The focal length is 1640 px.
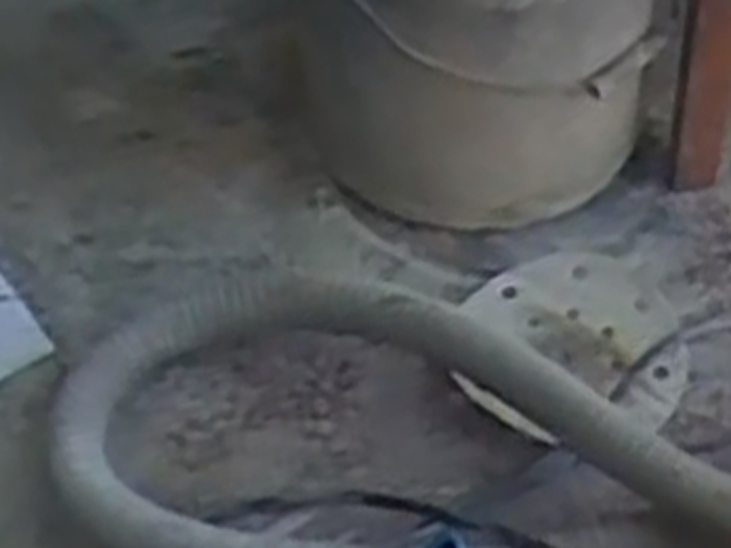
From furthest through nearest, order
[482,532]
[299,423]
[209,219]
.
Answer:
[209,219] > [299,423] > [482,532]

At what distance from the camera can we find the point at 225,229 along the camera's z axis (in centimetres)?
106.3

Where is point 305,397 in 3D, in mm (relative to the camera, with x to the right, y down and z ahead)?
(-35, 72, 965)

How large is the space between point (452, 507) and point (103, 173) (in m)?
0.369

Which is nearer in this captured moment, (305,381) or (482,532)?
(482,532)

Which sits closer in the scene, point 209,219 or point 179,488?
point 179,488

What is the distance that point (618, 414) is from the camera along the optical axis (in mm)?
938

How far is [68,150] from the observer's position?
1.134m

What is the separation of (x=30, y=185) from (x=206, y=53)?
16.2 cm

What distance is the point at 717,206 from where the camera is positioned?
103.7 cm

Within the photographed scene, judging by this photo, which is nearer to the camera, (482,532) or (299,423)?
(482,532)

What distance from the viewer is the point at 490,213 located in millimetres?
1049

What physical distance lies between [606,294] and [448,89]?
0.159 meters

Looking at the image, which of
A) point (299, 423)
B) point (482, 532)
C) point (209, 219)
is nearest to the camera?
point (482, 532)

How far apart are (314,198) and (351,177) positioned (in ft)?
0.092

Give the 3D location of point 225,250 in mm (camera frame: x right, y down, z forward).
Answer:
(-88, -15, 1052)

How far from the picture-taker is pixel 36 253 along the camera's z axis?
1.059 meters

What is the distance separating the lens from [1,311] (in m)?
1.010

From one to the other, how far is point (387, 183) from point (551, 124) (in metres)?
0.111

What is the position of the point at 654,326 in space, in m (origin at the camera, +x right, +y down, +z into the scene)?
(0.173, 0.032, 0.972)

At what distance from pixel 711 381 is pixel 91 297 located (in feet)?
1.259

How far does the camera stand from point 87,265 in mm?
1051

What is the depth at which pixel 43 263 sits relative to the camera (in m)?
1.050
